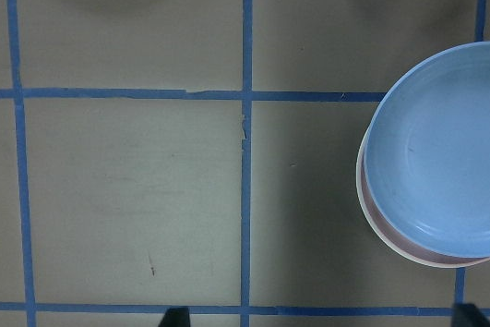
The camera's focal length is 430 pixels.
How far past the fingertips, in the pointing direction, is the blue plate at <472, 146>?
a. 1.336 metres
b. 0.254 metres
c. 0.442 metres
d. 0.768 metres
b.
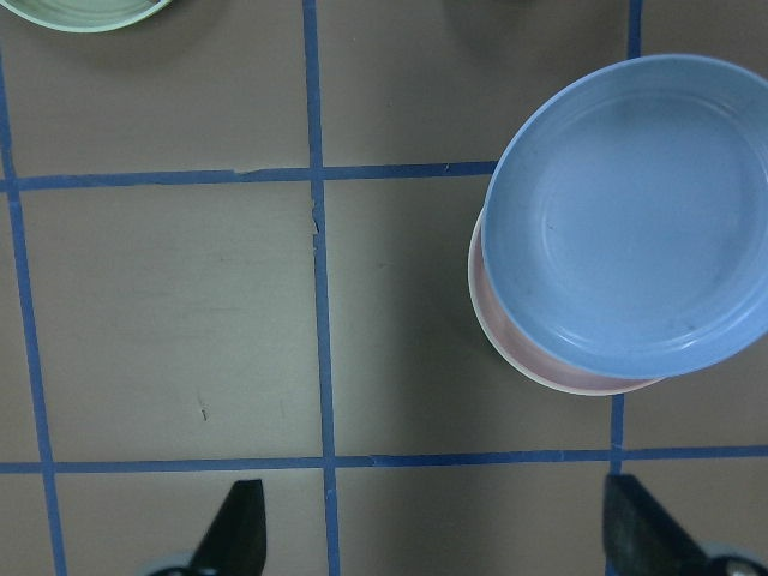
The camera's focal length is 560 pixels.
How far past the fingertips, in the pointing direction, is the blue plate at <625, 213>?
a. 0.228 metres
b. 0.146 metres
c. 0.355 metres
a.
